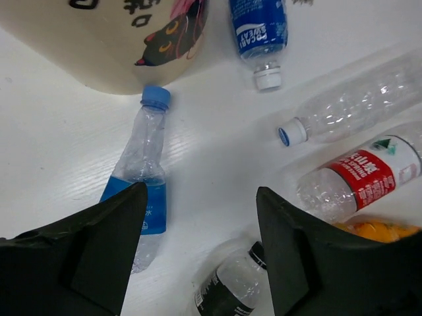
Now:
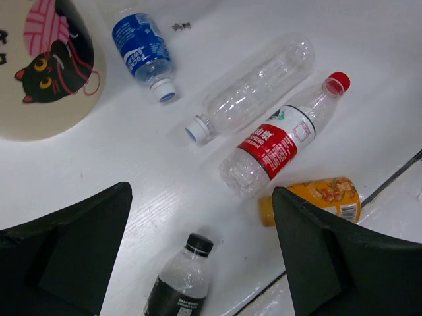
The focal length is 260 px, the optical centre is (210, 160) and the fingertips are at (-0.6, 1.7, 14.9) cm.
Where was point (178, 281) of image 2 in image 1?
[237, 287]
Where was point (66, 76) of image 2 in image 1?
[183, 40]
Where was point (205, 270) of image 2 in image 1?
[261, 280]
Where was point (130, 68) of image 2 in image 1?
[241, 43]
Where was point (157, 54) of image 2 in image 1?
[280, 38]
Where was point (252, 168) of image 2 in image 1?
[341, 194]
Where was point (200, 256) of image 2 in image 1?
[262, 268]
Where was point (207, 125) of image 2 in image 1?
[306, 131]
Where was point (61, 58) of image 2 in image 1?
[189, 20]
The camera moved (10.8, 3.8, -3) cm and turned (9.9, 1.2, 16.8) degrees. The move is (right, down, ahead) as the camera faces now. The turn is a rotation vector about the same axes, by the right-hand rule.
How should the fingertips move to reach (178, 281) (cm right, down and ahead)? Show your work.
In image 1: (237, 287)
Lens distortion: small
Without the rotation = (237, 287) rotated by (-9.9, -1.2, -16.8) degrees = (280, 333)
Parallax in x = 280 - 178 = 102 px
Pixels from centre = 280 - 210 = 70 px
Depth = (focal length * move right - pixels from centre * move ahead) / parallax = (260 * 10.8 - 70 * (-3)) / 102 = (2808 - (-210)) / 102 = 3018 / 102 = 29.6 cm
Right of the camera = (x - centre x) * depth / focal length = (178 - 210) * 29.6 / 260 = -3.6 cm
Down from the camera = (y - centre y) * depth / focal length = (281 - 160) * 29.6 / 260 = 13.8 cm
From the fingertips = (right, down, depth) - fingertips = (-3.6, 13.8, 29.6) - (-0.6, 1.7, 14.9) = (-3.0, 12.1, 14.7) cm
Is that point where the fingertips would close? no
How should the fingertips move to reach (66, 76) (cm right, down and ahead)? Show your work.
In image 1: (183, 40)
Lens distortion: small
Without the rotation = (183, 40) rotated by (-9.9, -1.2, -16.8) degrees = (154, 103)
Parallax in x = 154 - 66 = 88 px
Pixels from centre = 154 - 210 = -56 px
Depth = (focal length * move right - pixels from centre * move ahead) / parallax = (260 * 10.8 - (-56) * (-3)) / 88 = (2808 - 168) / 88 = 2640 / 88 = 30.0 cm
Right of the camera ~ -16.8 cm
Down from the camera ~ -9.8 cm
From the fingertips = (right, down, depth) - fingertips = (-16.8, -9.8, 30.0) - (-0.6, 1.7, 14.9) = (-16.2, -11.5, 15.1) cm
Is that point where the fingertips would close? no
